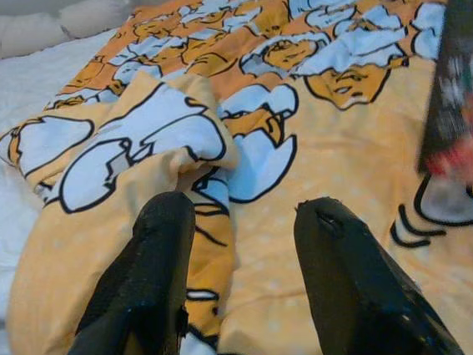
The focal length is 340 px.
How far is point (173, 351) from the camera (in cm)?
7.2
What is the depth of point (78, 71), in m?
0.927
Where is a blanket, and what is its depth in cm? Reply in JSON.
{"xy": [259, 101], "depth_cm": 50.3}
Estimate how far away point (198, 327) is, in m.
0.250
